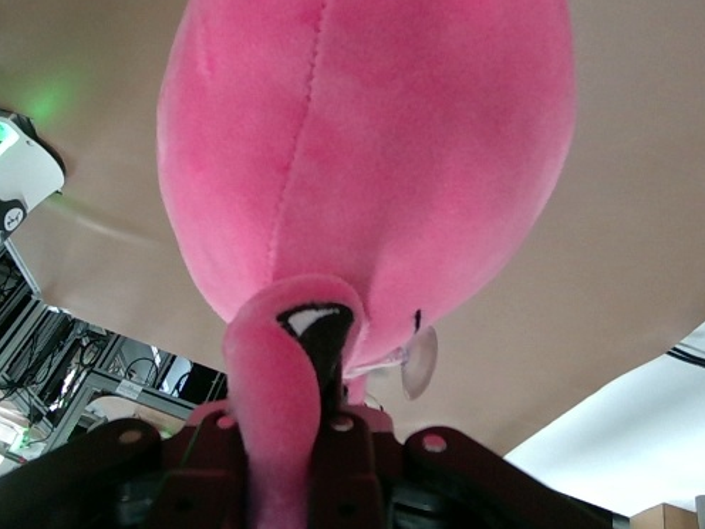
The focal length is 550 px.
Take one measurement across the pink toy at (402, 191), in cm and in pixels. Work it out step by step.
Real span ≈ 12.5 cm
Edges: (162, 191), (549, 191)
Span in pixels = 549 − 162 = 387 px
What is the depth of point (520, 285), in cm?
75.7
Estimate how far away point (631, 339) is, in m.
0.771
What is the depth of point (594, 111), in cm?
52.2
